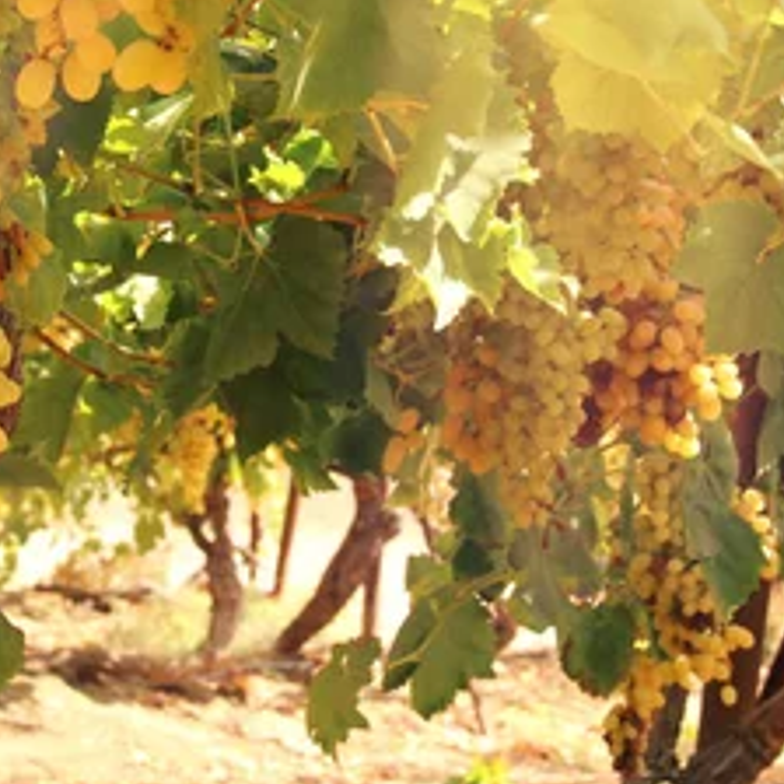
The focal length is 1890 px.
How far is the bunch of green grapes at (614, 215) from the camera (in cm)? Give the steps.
Edge pixels: (613, 135), (613, 300)
Real span: about 20.2 cm
Span in pixels = 300 - 135 = 165 px
Depth = focal length * real span / span in pixels = 1890 * 20.2 / 165 = 231.4 cm
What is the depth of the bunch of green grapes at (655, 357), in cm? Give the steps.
Edge pixels: (669, 282), (670, 452)
Real span: about 23.2 cm
Span in pixels = sqrt((670 - 669)^2 + (452 - 282)^2) = 170 px
Depth = focal length * real span / span in pixels = 1890 * 23.2 / 170 = 257.9 cm
